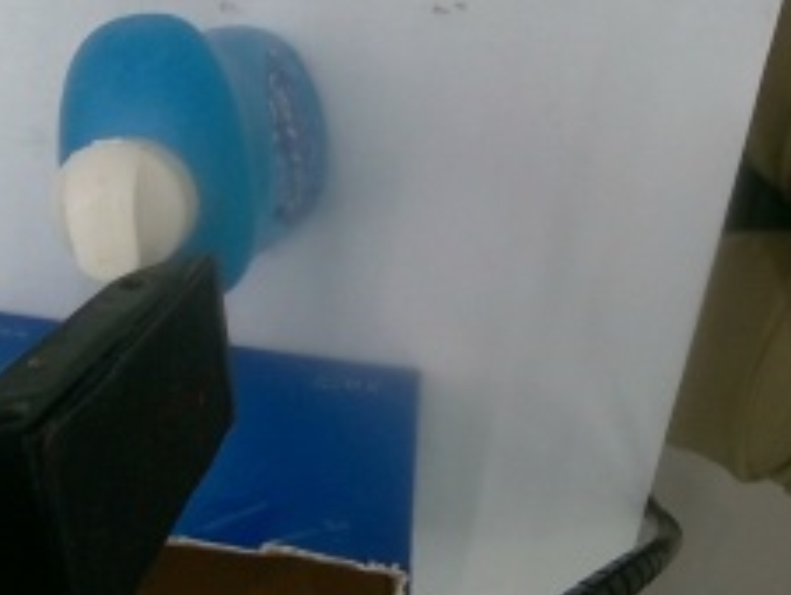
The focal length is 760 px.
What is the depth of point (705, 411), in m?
0.558
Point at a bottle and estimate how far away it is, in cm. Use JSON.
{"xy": [243, 141], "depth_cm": 22.0}
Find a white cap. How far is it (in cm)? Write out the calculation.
Pixel: (124, 204)
Endpoints: (66, 225), (190, 178)
Span in the image = sqrt((190 - 66)**2 + (225 - 178)**2) = 133 px
Real span ~ 3.0 cm
Distance = focal length * real span / span in the image = 760 * 3.0 / 133 = 17.1 cm
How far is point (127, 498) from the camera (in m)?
0.073
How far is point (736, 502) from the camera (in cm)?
123.9
